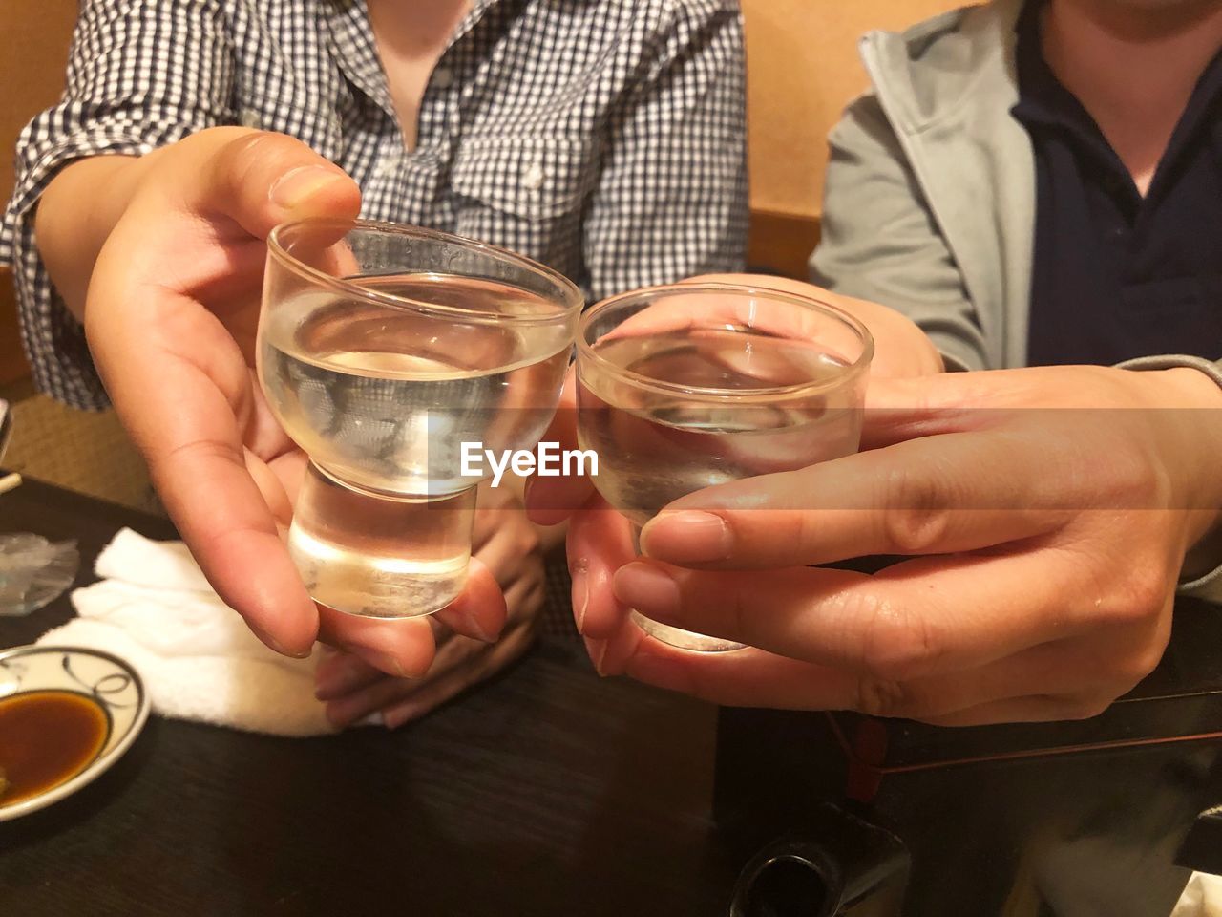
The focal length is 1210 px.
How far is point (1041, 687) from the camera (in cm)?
24.0
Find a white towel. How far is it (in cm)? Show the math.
Location: (190, 643)
Endpoints: (94, 570), (331, 732)
Size in the image = √((331 - 94)² + (732 - 570)²) = 287 px
Actual size ≈ 7.8 cm
Distance from the camera = focal length × actual size / size in the image = 1210 × 7.8 / 287 = 32.9 cm
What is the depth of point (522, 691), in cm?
33.5
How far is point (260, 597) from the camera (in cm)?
24.7
